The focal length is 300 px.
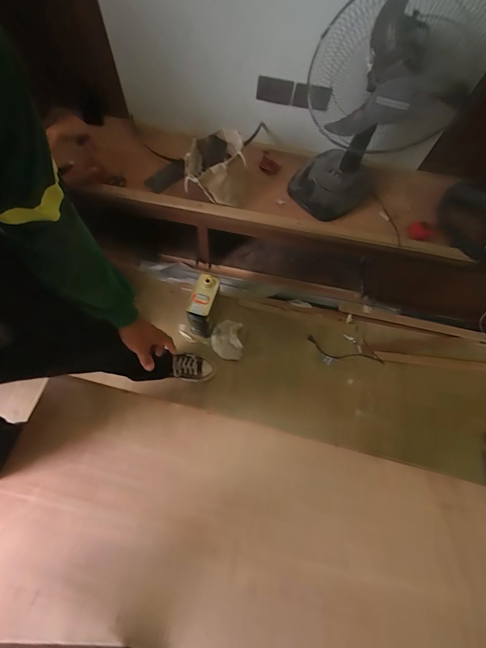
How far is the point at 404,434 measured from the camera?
115.4 cm

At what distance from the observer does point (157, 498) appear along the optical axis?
690 mm

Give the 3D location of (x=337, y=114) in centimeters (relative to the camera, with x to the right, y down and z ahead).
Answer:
(27.6, -61.7, 83.5)

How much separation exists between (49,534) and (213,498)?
346mm

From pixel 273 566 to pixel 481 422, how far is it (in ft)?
3.298

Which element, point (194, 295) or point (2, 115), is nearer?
point (2, 115)

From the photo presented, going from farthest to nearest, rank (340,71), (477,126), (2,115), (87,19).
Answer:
(477,126) > (87,19) > (340,71) > (2,115)

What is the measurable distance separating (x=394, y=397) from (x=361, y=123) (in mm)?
972

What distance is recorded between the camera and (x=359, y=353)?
4.156ft

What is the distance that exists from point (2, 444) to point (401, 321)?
54.58 inches

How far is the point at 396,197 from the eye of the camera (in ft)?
3.408

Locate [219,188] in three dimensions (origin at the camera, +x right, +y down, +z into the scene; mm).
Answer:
(-79, -459, 964)

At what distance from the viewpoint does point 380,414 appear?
1.185 meters

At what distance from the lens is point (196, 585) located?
642 millimetres

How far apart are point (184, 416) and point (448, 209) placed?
112.8cm

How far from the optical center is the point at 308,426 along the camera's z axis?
1.179m

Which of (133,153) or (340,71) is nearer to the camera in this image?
(340,71)

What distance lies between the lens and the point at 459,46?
0.600 metres

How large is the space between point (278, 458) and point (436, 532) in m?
0.380

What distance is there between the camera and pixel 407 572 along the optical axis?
0.669m

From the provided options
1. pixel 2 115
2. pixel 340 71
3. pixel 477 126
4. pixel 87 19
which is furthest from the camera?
pixel 477 126

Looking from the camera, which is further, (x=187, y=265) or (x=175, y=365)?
(x=187, y=265)

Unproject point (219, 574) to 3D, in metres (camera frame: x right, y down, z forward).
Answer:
(-0.050, 0.514, 0.650)
